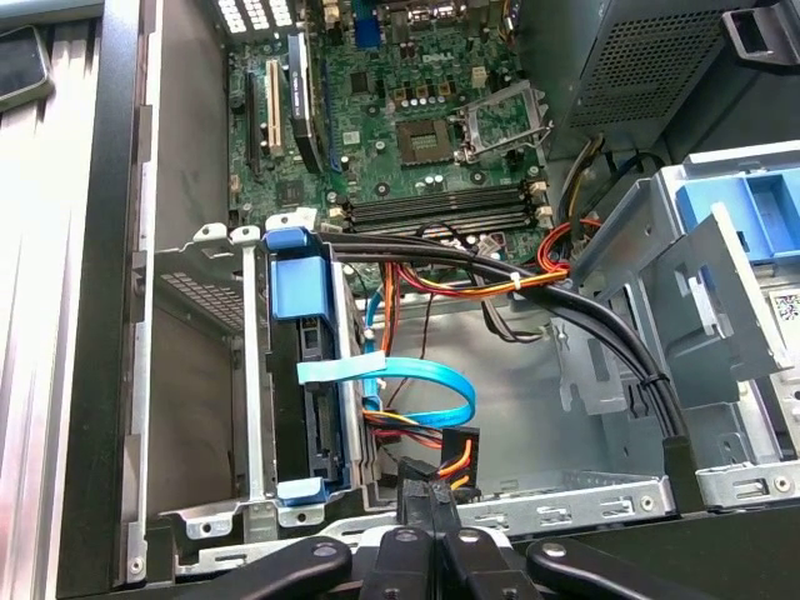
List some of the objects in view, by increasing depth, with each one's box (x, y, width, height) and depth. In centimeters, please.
- blue plastic drive bracket: [276, 478, 52, 28]; 18.4 cm
- black cable bundle: [320, 234, 382, 277]; 25.1 cm
- green motherboard: [229, 22, 317, 239]; 40.1 cm

